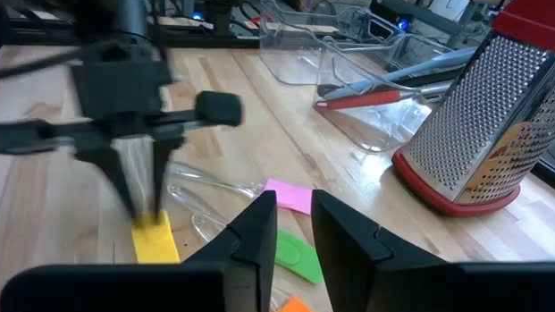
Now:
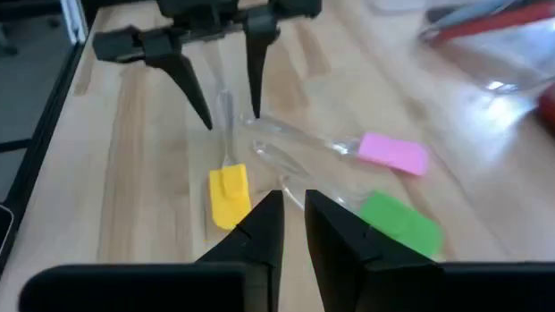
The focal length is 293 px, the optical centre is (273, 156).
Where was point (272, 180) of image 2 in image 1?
[185, 220]
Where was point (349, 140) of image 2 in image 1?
[254, 186]
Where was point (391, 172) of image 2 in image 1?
[290, 212]
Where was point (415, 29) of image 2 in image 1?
[311, 99]
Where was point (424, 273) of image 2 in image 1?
on the gripper
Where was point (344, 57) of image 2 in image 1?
[253, 116]
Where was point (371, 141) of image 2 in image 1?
[273, 187]
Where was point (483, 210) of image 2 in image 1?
hidden
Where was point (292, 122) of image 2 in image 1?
[205, 169]
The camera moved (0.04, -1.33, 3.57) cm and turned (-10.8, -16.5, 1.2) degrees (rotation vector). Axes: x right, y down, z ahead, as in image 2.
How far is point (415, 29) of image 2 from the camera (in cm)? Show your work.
Match in image 1: (311, 99)
Lens distortion: small
Corrected for the turn = (311, 99) rotated by (10.8, 16.5, -1.2) degrees = (406, 29)
Parallax in x = 406 - 415 = -9 px, too small to triangulate
Depth by eye ≈ 40.5 cm
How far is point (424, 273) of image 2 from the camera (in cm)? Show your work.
Match in image 1: it moves with the camera, so can't triangulate
Depth by eye ≈ 3.9 cm
